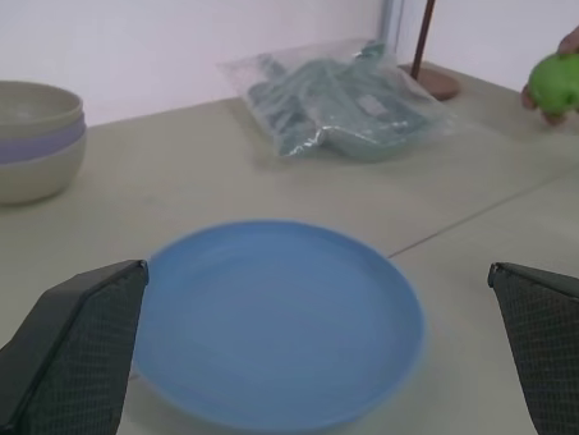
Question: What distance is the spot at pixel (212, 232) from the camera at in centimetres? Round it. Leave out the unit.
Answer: 38

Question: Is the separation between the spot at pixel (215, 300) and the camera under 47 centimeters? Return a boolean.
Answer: true

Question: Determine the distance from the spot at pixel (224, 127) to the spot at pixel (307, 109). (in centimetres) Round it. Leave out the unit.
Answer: 11

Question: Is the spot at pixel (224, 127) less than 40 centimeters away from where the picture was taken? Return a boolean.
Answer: false

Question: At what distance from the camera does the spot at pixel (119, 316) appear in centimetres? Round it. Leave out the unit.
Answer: 9

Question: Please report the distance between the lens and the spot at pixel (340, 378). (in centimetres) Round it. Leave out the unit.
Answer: 28

